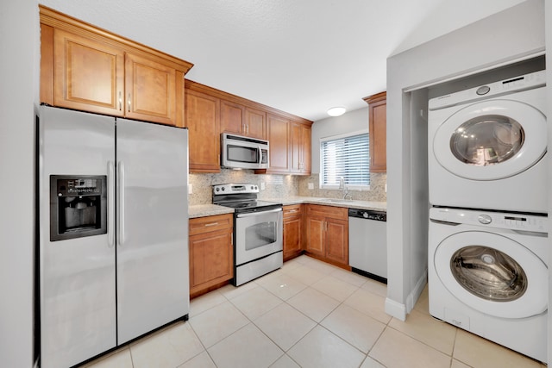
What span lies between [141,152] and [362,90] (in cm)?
254

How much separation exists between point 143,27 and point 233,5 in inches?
28.5

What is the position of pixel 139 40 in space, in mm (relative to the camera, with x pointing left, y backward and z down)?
(1102, -1642, -1161)

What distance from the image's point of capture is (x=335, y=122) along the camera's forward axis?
3.61 meters

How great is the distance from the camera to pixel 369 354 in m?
1.46

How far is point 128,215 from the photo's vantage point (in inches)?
60.1

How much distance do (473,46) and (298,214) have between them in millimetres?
2526

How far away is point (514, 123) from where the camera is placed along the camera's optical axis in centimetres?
142

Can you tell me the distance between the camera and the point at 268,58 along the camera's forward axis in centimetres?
190

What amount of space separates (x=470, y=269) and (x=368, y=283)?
1070mm

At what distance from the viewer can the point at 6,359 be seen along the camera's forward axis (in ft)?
3.54

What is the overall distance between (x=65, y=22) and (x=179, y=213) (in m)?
1.54

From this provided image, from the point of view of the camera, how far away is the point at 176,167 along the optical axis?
1748mm

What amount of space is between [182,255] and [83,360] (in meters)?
0.85

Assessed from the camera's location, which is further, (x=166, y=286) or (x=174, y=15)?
(x=166, y=286)

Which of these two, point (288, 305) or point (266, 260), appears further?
point (266, 260)

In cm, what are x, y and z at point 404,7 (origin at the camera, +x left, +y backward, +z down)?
(-84, -134, -116)

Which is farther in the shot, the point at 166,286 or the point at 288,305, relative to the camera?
the point at 288,305

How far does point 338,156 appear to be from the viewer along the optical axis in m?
3.63

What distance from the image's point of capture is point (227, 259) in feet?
7.68

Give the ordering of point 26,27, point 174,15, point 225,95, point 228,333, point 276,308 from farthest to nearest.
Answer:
1. point 225,95
2. point 276,308
3. point 228,333
4. point 174,15
5. point 26,27

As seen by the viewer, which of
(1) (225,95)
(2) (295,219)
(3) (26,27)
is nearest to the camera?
(3) (26,27)

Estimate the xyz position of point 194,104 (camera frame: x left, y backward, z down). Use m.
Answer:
(0.97, -2.43, -0.95)
